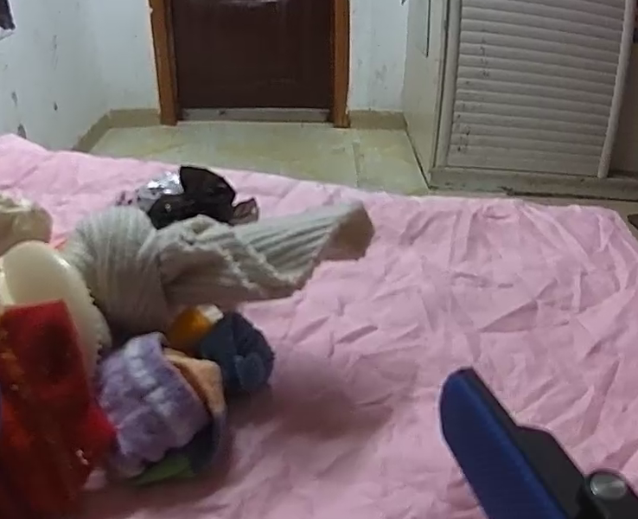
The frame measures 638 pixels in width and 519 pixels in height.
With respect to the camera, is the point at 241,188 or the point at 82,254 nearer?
the point at 82,254

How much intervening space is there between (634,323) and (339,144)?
2130 mm

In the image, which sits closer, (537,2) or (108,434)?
(108,434)

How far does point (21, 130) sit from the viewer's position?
1.627 meters

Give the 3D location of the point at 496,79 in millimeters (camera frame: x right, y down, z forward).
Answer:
(651, -619, 1747)

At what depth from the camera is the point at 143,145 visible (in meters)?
2.255

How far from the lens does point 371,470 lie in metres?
0.193

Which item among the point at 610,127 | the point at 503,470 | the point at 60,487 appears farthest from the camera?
the point at 610,127

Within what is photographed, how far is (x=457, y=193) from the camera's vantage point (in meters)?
1.984

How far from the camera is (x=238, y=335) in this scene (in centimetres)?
21.9

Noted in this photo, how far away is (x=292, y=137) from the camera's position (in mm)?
2357

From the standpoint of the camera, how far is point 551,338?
254 millimetres

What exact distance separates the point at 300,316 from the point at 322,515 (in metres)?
0.112

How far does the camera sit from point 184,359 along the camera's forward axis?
7.43 inches

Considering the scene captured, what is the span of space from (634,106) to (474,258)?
2.021m

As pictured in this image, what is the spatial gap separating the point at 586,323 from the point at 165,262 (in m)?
0.214

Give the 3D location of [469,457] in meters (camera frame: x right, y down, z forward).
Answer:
(0.033, 0.041, 0.103)

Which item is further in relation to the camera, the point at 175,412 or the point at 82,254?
the point at 82,254

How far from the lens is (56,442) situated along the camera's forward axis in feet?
0.505

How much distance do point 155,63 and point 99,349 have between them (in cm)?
238.5

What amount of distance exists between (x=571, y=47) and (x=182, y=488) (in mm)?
1961

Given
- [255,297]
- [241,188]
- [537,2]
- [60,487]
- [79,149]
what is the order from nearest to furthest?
[60,487] < [255,297] < [241,188] < [537,2] < [79,149]

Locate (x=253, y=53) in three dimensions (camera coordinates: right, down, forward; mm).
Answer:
(-280, -951, 2322)
